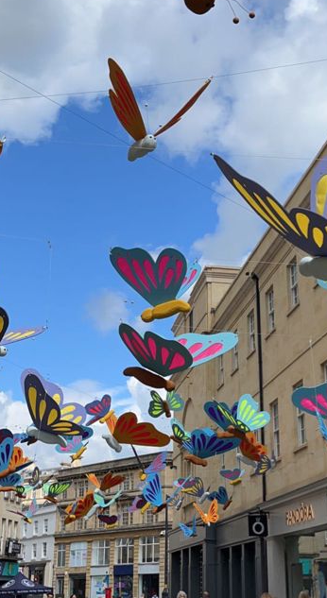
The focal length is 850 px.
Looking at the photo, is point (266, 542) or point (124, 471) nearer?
point (266, 542)

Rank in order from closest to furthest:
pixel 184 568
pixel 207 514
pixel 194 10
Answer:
1. pixel 194 10
2. pixel 207 514
3. pixel 184 568

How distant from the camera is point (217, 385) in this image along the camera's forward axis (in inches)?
1305

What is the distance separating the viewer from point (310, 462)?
21268mm

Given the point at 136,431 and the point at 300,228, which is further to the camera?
the point at 136,431

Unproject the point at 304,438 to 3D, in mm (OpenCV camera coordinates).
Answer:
(3710, 3669, 22306)

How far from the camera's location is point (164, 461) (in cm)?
2582

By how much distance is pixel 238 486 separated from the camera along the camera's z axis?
29.2 meters

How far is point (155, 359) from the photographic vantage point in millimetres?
11943

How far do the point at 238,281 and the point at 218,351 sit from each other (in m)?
15.9

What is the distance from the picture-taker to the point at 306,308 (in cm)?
2192

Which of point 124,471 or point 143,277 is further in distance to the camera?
point 124,471

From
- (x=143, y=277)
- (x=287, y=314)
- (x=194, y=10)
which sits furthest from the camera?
(x=287, y=314)

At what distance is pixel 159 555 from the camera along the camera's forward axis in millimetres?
68449

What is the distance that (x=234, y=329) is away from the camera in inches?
1198

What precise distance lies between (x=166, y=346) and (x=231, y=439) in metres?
7.79

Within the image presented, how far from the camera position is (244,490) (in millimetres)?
28368

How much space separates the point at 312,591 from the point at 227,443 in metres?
5.11

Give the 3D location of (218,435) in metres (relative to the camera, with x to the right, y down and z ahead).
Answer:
(1.15, 2.80, 17.62)

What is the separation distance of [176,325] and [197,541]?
1018cm

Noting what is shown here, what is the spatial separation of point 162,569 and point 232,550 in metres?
40.8

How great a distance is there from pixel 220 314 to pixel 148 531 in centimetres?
4248

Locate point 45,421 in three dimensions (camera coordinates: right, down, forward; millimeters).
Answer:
(-1978, 2072, 14592)
